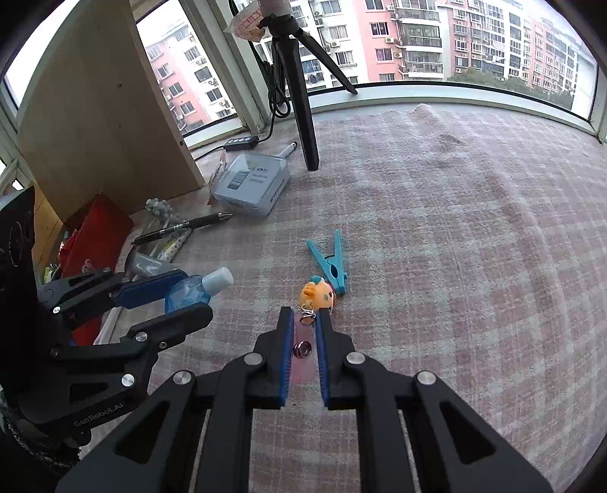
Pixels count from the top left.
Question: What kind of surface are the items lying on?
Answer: They are on a pale cloth with a checked pattern, beside a window.

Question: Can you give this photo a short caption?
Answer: Gripper reaching for a small trinket

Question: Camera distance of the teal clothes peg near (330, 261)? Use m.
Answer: About 0.179 m.

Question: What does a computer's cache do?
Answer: It keeps frequently used data somewhere quick to reach, so that it can be fetched faster.

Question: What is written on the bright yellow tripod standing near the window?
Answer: The tripod near the window is black, not yellow, and no writing can be made out on it.

